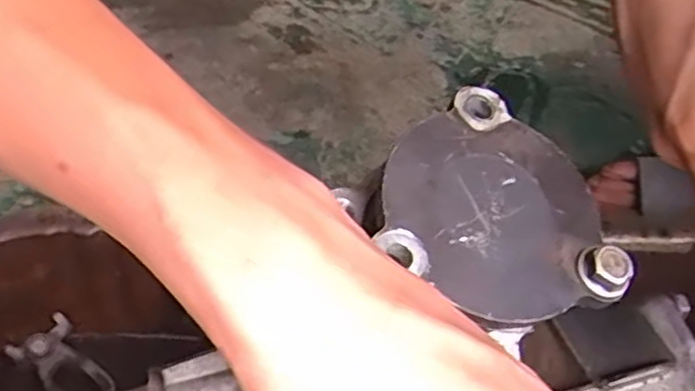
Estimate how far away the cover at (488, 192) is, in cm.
23.1
